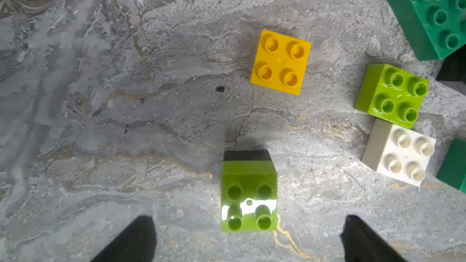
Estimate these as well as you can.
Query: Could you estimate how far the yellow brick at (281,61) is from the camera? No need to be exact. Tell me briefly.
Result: Somewhere near 145 millimeters.
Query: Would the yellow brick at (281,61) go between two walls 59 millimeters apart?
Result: Yes
